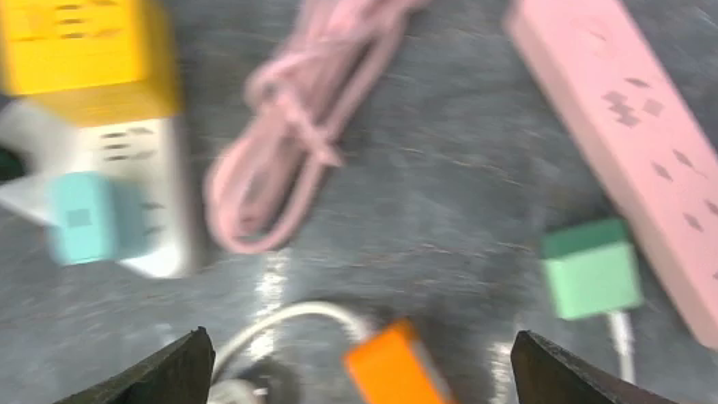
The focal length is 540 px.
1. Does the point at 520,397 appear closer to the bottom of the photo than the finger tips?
Yes.
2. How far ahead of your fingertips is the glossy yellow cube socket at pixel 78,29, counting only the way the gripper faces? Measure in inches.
Looks like 6.0 in.
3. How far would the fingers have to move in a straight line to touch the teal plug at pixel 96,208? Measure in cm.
That's about 17.0 cm.
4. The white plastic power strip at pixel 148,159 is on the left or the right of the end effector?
Left for the white plastic power strip at pixel 148,159.
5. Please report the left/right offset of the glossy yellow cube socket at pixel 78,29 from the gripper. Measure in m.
About 0.126 m to the left, I think.
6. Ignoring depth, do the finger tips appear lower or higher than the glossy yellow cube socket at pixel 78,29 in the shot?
The finger tips are lower in the shot.
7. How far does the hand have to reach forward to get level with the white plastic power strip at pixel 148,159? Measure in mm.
Estimated 158 mm.
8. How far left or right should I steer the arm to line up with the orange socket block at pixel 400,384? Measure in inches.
Just about 0.7 in to the right.
